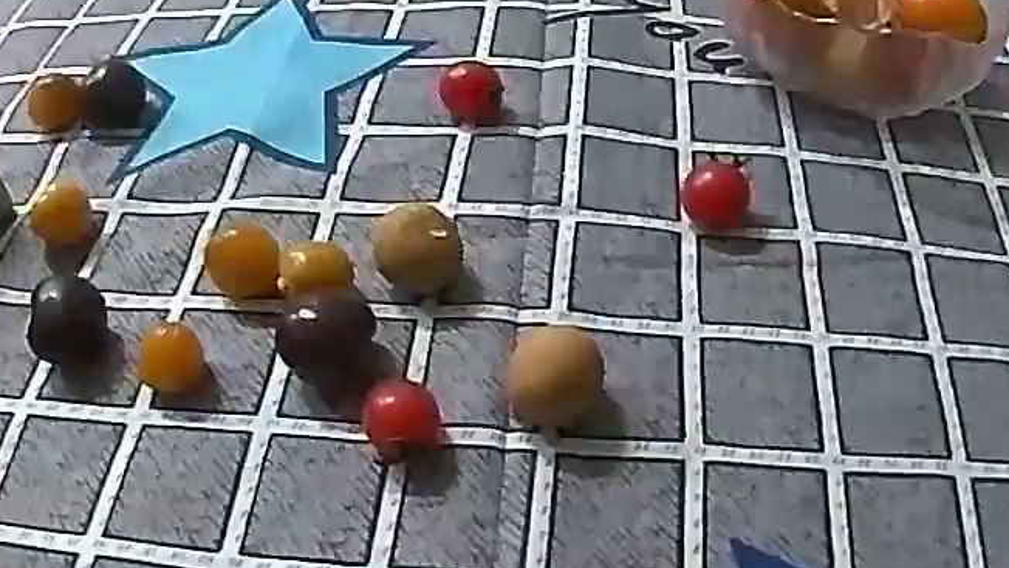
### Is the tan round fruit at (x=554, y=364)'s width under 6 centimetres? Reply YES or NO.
YES

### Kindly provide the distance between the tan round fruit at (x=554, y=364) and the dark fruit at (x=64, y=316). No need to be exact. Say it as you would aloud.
fourteen centimetres

